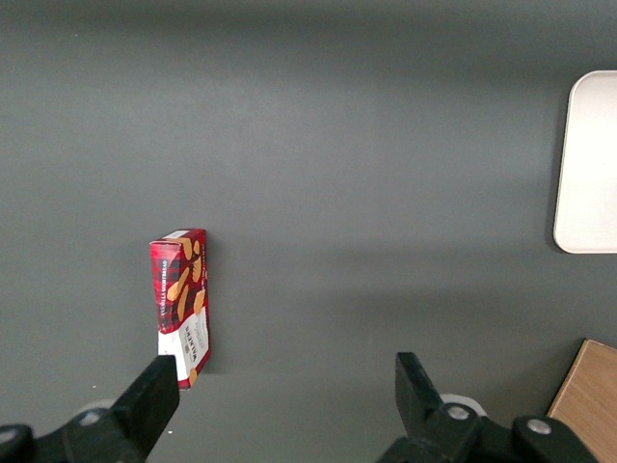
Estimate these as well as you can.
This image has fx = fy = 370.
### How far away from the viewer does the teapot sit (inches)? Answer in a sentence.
I don't see a teapot.

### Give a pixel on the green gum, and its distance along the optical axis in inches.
No green gum in view, so I can't say.

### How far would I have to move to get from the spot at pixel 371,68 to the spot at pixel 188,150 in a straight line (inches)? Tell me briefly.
~11.1 inches

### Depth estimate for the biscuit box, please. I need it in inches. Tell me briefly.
About 18.9 inches from the camera.

